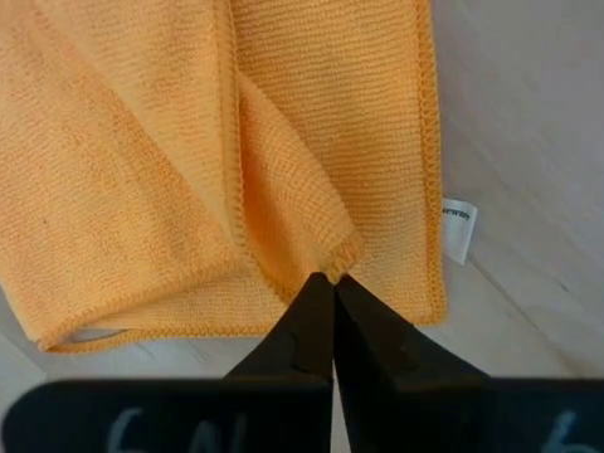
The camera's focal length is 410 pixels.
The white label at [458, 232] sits 13.9 centimetres from the camera.
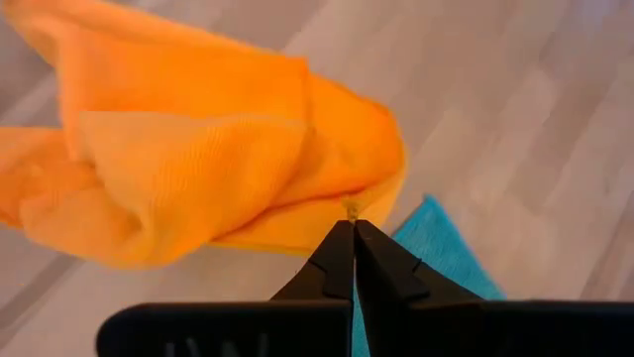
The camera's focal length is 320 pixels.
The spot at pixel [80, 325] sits 20.0 centimetres from the camera.
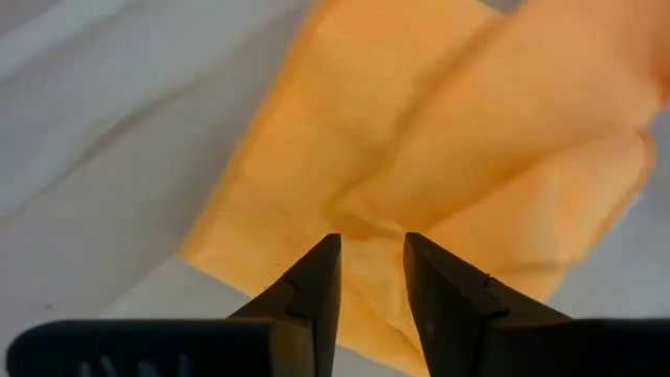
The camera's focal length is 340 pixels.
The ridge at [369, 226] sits 14.9 centimetres from the camera.
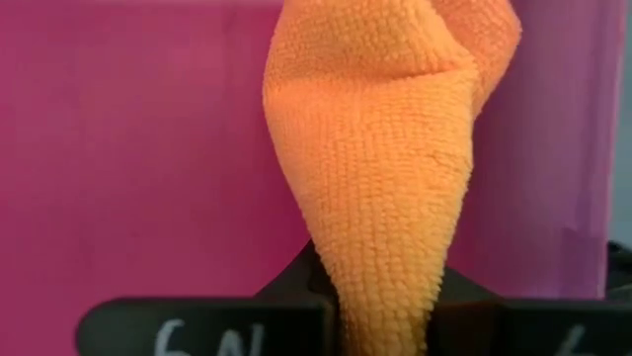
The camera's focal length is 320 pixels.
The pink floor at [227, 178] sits 11.9 centimetres from the camera.
